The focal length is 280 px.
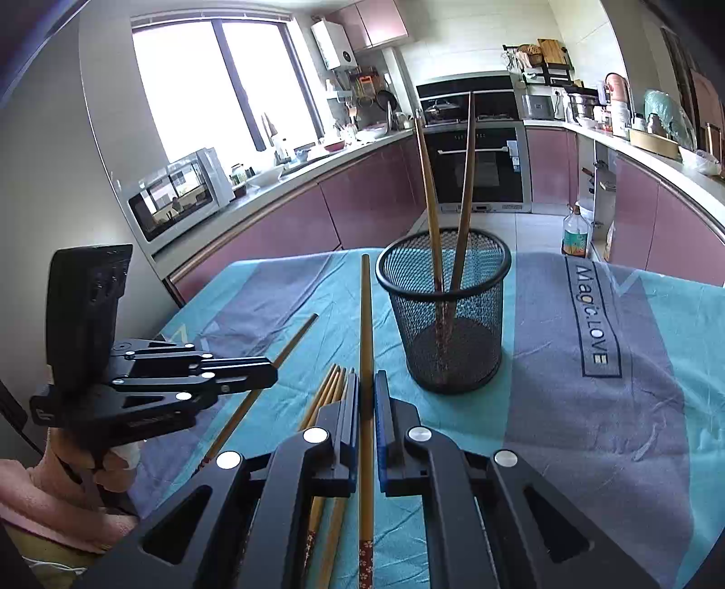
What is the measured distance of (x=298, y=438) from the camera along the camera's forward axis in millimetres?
75

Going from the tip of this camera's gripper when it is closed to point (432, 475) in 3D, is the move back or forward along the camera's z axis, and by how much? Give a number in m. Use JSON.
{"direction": "back", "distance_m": 0.068}

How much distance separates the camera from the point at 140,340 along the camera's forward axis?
6.21 inches

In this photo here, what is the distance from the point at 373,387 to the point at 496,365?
12.5 centimetres

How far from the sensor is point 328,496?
0.217ft

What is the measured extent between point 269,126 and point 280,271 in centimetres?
121.7

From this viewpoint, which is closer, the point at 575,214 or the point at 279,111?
the point at 575,214

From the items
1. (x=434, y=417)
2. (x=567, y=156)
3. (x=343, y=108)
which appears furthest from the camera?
(x=343, y=108)

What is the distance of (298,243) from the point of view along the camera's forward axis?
3.275ft

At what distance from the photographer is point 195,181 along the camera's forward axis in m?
0.737

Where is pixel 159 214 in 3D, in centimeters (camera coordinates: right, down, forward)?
(-65.3, -31.5, 66.6)

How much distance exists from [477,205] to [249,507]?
242.7 cm

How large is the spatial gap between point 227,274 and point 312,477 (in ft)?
1.758

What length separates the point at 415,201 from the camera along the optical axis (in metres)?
2.099

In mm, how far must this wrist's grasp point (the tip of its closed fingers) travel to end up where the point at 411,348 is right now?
70

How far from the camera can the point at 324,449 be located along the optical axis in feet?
0.243

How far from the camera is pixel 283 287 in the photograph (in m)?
0.400

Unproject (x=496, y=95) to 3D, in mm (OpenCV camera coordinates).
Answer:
(1108, -1835, 1598)

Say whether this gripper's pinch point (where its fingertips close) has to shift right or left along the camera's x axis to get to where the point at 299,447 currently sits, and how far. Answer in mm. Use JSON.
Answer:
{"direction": "left", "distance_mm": 20}

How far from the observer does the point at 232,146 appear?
1.313m

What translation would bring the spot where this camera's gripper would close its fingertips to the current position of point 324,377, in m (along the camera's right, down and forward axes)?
(-0.037, 0.021, 0.116)

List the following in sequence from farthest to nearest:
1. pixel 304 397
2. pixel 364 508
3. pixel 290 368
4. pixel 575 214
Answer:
pixel 575 214 → pixel 290 368 → pixel 304 397 → pixel 364 508

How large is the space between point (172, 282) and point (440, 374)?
0.689 metres

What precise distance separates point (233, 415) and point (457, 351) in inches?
8.06

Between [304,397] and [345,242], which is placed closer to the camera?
[304,397]

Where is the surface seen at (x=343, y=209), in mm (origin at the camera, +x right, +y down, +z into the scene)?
(-96, -483, 1228)

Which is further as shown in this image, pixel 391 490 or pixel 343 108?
pixel 343 108
